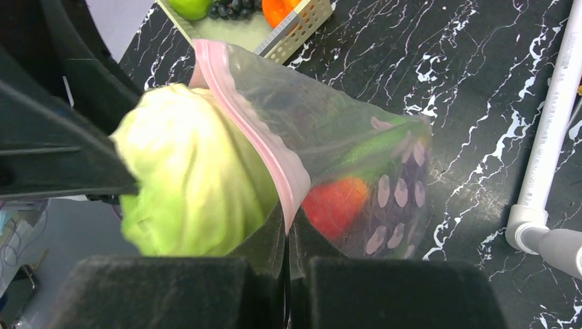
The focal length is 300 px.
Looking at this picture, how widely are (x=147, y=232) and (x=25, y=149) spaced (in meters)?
0.069

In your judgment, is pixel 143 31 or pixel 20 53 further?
pixel 143 31

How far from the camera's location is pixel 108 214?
2.002 ft

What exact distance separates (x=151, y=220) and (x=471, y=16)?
468mm

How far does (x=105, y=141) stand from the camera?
0.140 metres

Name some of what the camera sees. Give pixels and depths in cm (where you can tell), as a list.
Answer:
- cabbage [185, 172]: 12.9 cm
- red tomato [334, 203]
- green cucumber [374, 147]

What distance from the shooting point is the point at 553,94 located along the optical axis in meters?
0.339

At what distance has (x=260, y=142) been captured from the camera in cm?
11.3

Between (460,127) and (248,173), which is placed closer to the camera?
(248,173)

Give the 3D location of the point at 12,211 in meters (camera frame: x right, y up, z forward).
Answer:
(-0.696, -0.110, 0.735)

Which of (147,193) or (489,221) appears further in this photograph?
(489,221)

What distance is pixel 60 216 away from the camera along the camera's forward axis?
0.667 meters

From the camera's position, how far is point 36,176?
0.481ft

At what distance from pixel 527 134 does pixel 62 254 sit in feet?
2.875

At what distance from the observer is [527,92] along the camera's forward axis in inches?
14.41

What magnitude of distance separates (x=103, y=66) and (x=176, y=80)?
0.439m

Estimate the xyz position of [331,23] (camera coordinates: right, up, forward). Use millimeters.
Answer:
(64, 232, 477)

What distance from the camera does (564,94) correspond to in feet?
1.093
